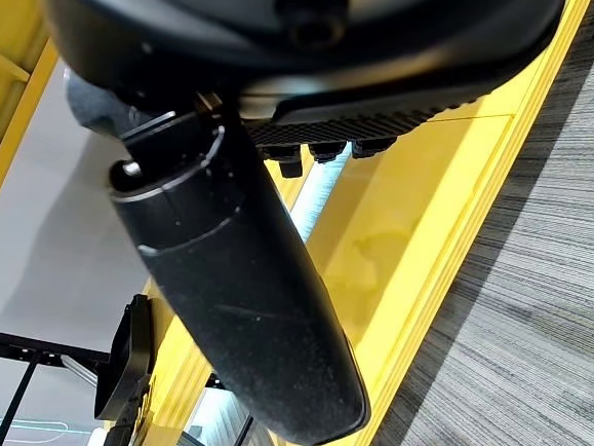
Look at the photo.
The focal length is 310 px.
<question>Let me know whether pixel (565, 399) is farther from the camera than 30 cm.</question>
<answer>yes</answer>
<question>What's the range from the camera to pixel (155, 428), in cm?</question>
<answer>39.2</answer>
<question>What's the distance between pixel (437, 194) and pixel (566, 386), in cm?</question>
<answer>38.6</answer>
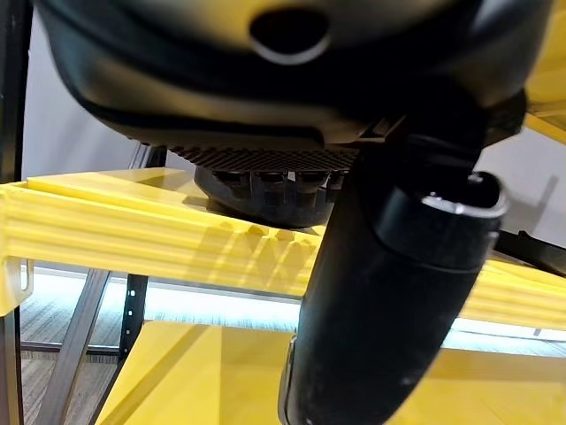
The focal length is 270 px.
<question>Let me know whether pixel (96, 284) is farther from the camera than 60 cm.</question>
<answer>no</answer>
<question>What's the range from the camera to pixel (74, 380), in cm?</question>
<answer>40.3</answer>
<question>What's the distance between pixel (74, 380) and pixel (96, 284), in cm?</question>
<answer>14.4</answer>
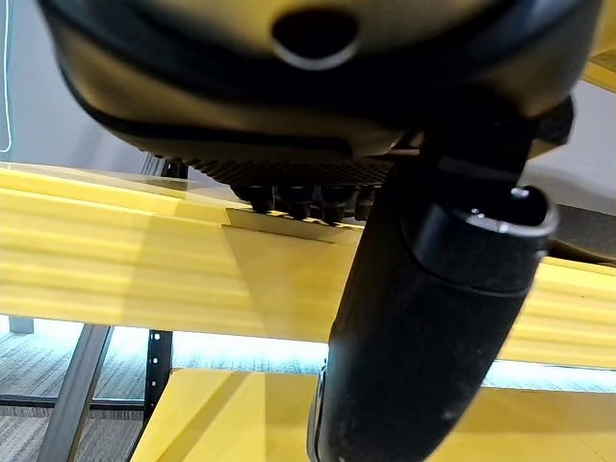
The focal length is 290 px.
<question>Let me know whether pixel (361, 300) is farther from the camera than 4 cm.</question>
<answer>yes</answer>
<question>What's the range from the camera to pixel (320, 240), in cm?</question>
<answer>11.5</answer>
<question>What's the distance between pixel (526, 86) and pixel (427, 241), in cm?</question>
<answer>3.1</answer>
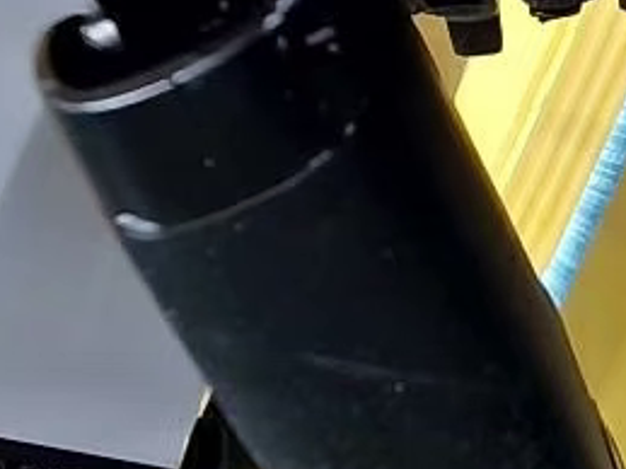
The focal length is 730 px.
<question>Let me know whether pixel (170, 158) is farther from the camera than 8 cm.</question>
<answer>no</answer>
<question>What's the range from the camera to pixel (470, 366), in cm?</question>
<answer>6.9</answer>
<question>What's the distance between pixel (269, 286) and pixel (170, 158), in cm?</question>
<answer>1.4</answer>
